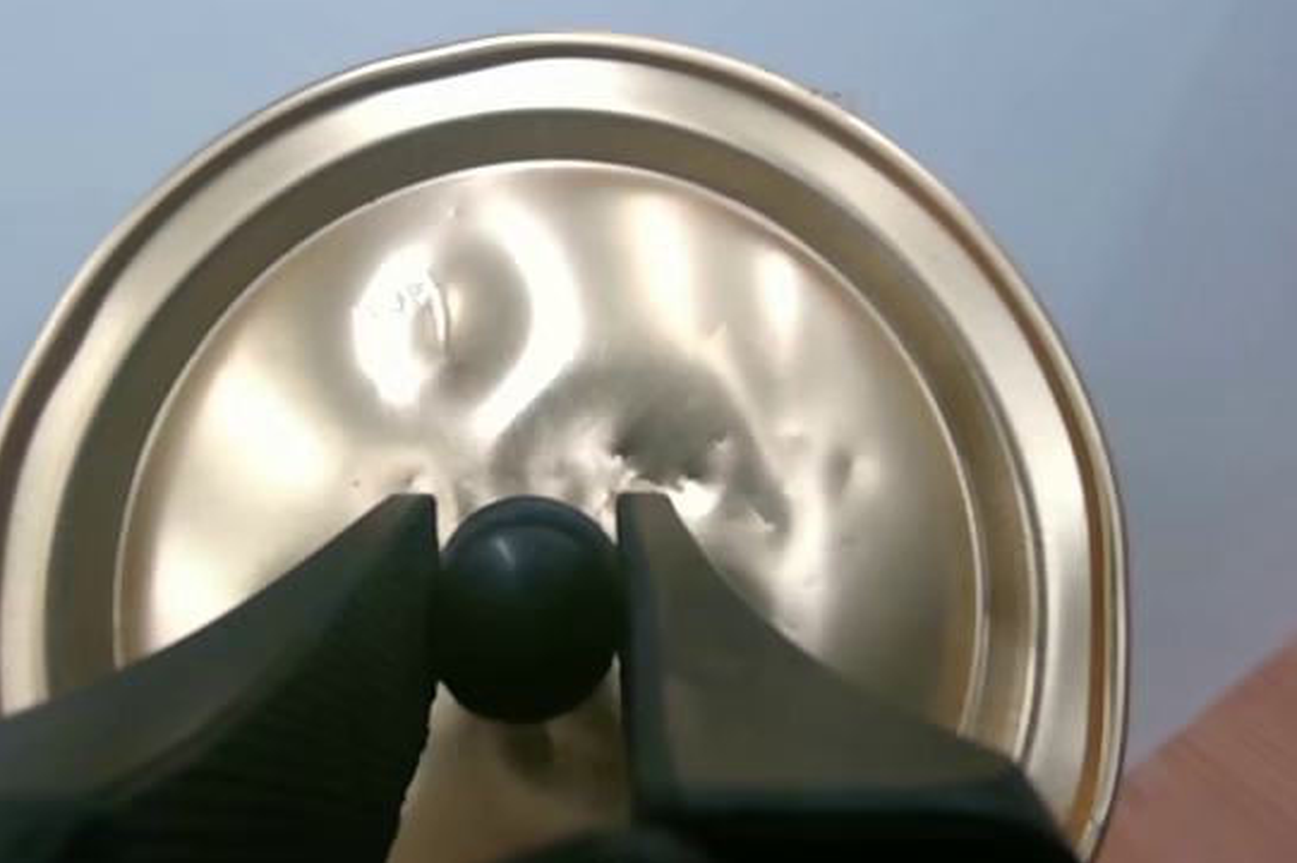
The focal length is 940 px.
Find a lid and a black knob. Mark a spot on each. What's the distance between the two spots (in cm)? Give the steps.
Lid: at (576, 267), depth ≈ 15.1 cm
Black knob: at (528, 595), depth ≈ 11.7 cm
Difference across the image ≈ 4.3 cm
Depth difference = 15.1 - 11.7 = 3.4 cm
Straight-line distance = √(difference across the image² + depth difference²) = √(4.3² + 3.4²) = 5.5 cm
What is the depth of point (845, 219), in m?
0.14
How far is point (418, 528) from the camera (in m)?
0.12
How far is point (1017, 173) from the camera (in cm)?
40.1
